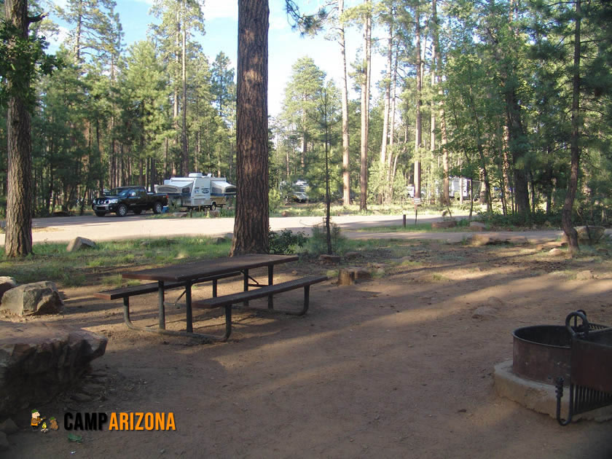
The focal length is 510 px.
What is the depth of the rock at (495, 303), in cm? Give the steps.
Endpoints: (487, 300), (504, 305)
True span ~ 23.8 cm
Span in pixels = sqrt((504 - 487)**2 + (305 - 300)**2) = 18 px
Depth = focal length * true span / span in pixels = 510 * 23.8 / 18 = 674.3 cm
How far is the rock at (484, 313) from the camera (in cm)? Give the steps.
Endpoints: (472, 313), (497, 311)
True span ~ 31.6 cm
Span in pixels = sqrt((497 - 472)**2 + (313 - 311)**2) = 25 px
Depth = focal length * true span / span in pixels = 510 * 31.6 / 25 = 644.6 cm
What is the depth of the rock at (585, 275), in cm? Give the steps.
Endpoints: (575, 277), (593, 275)
True span ~ 30.3 cm
Span in pixels = sqrt((593 - 575)**2 + (277 - 275)**2) = 18 px
Depth = focal length * true span / span in pixels = 510 * 30.3 / 18 = 858.5 cm
